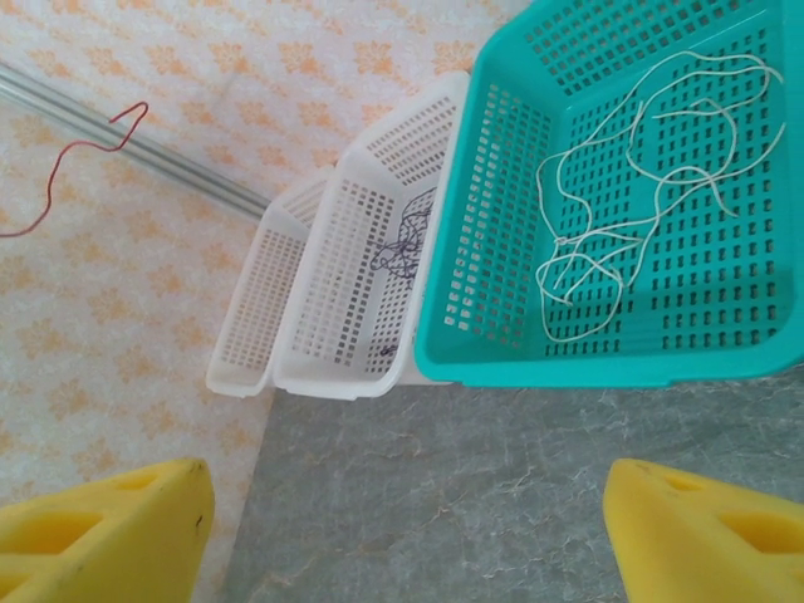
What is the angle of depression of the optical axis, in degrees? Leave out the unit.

33

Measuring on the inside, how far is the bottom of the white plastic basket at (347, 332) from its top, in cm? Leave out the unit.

10

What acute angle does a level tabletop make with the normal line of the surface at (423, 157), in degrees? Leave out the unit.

16

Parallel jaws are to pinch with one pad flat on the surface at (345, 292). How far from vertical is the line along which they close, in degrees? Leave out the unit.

77

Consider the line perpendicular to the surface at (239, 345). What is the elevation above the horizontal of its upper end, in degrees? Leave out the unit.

9

